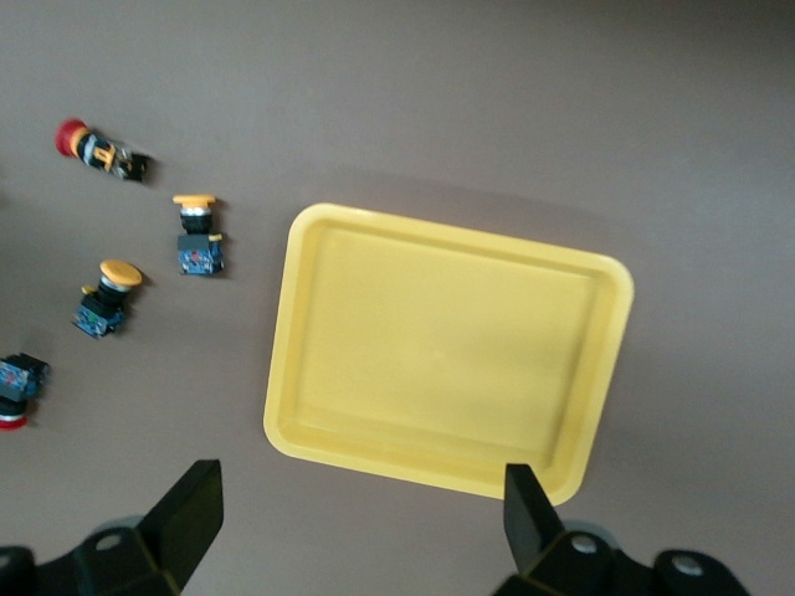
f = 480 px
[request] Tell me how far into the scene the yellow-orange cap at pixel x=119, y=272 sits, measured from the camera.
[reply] 0.487 m
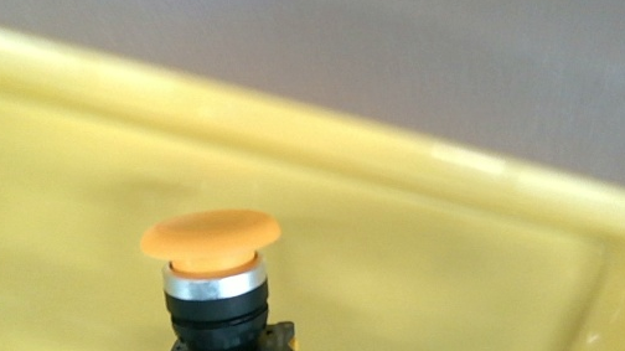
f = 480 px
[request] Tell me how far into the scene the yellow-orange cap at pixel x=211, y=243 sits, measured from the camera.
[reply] 0.128 m
